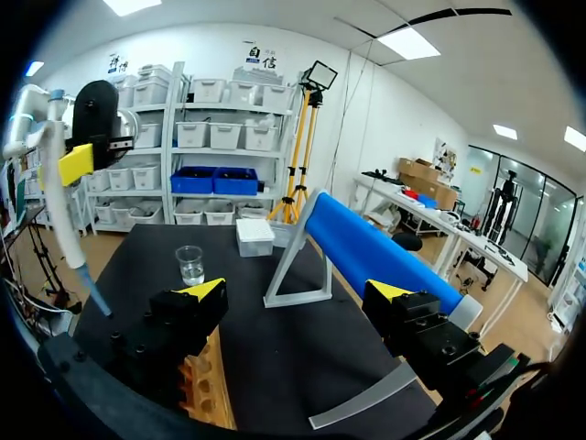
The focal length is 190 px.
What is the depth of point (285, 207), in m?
1.870
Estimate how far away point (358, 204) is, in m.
2.899
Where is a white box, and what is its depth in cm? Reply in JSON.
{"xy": [255, 236], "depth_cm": 56.1}
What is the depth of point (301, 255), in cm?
61.0
